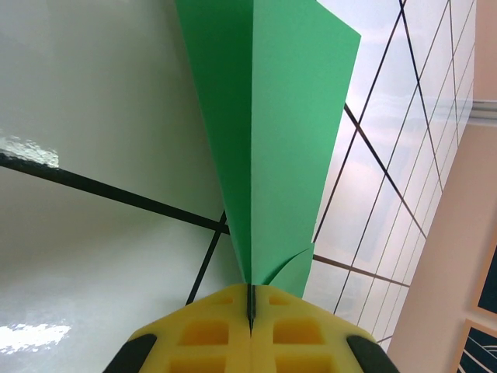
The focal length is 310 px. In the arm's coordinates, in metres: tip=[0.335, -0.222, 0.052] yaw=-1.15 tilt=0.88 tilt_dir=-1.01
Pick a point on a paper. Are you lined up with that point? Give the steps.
Paper: pixel (272, 117)
Where the gripper would land if lowered straight down: (167, 251)
Offset right in the image ≈ 0.036 m
Offset up in the image ≈ 0.049 m
Image right, in the arm's axes = (cos(yaw), sin(yaw)) = (cos(-1.15), sin(-1.15)) = (0.408, -0.913)
Image up, in the arm's axes = (-sin(yaw), cos(yaw)) = (0.913, 0.408)
Move = offset right * image right + offset up * image up = 0.036 * (0.408, -0.913) + 0.049 * (0.913, 0.408) = (0.059, -0.013) m
New position = tip + move = (0.335, -0.222) + (0.059, -0.013) = (0.394, -0.235) m
Distance to move = sqrt(0.059^2 + (-0.013)^2) = 0.060 m
Lined up (within 0.02 m)? 0.060 >= 0.02, so no
